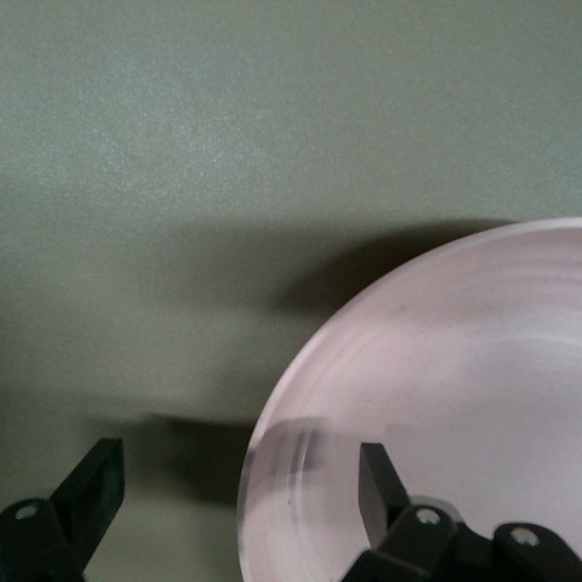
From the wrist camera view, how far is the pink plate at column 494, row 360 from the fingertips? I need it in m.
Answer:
0.10
